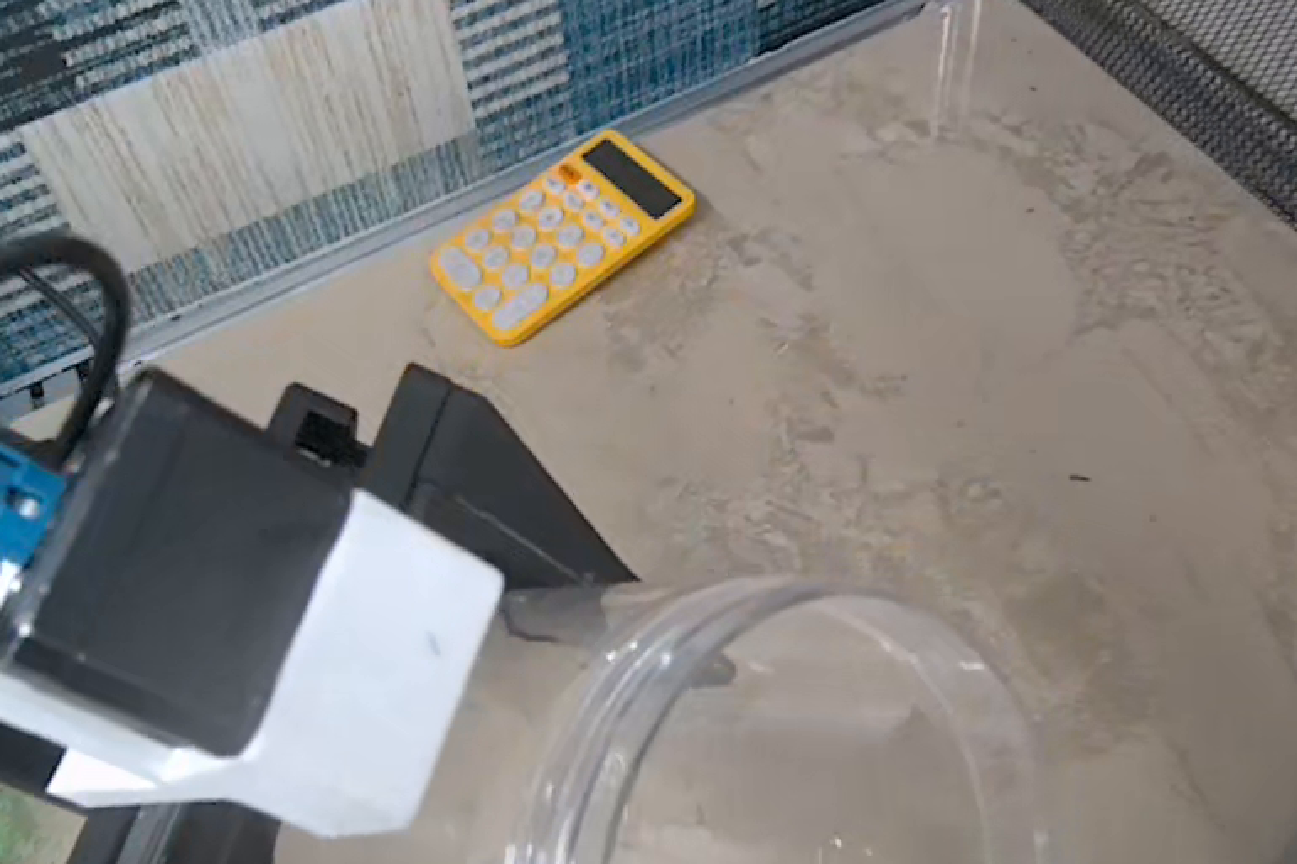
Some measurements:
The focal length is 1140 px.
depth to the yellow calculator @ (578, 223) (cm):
65.1
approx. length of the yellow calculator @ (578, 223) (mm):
138
